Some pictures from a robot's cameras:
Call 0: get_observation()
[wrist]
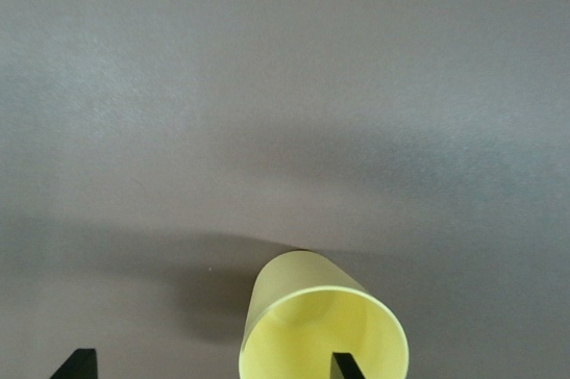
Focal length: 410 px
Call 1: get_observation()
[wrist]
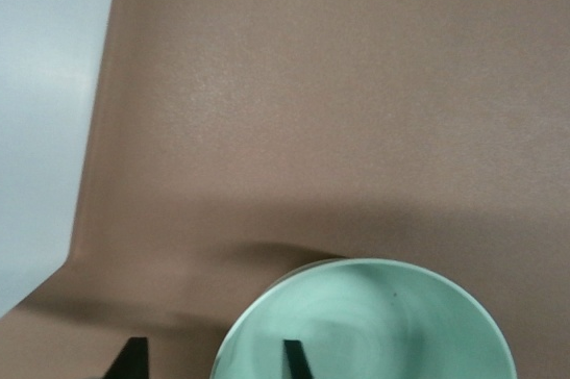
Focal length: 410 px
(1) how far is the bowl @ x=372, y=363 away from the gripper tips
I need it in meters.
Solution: 0.083 m
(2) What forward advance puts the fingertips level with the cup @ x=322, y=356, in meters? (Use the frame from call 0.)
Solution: 0.072 m
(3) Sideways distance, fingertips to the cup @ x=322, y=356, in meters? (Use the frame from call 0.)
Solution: 0.059 m right
